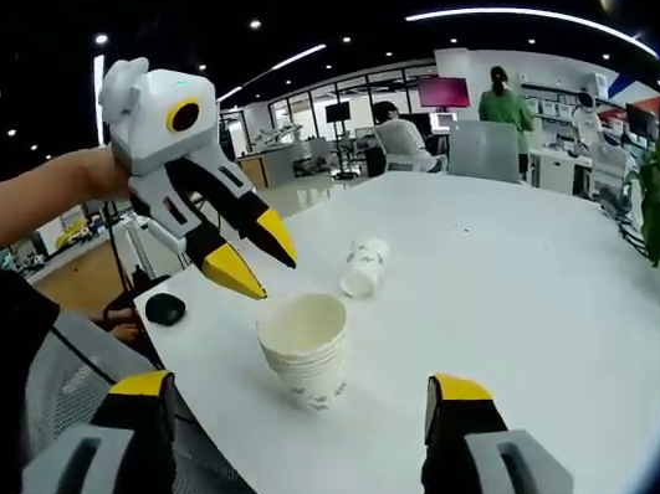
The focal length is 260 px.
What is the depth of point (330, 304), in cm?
21.4
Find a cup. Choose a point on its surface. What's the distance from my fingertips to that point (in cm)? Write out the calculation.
Where the fingertips would meet: pixel (320, 357), depth ≈ 12.8 cm
Cup: pixel (367, 256), depth ≈ 37.8 cm
Forward = object depth − fingertip depth = 37.8 − 12.8 = 25.0 cm
Right of the fingertips ≈ 8.9 cm
Down from the fingertips ≈ -4.8 cm
Straight-line distance = √(forward² + right² + down²) = √(25.0² + 8.9² + (-4.8)²) = 27.0 cm
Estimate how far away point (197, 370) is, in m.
0.30
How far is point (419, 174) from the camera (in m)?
1.07
